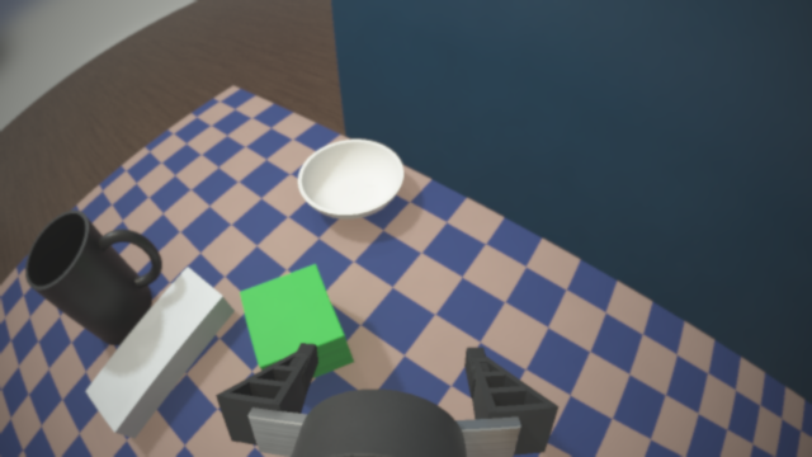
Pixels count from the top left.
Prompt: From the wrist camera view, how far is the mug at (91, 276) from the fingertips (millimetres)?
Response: Roughly 222 mm

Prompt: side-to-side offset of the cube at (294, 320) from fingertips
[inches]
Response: Left 2.4 in

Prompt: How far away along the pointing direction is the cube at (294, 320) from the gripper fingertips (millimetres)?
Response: Roughly 40 mm

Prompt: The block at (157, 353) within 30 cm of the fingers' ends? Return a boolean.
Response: True

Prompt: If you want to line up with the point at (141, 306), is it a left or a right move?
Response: Left

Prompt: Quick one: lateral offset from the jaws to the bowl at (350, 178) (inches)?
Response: Left 2.0 in

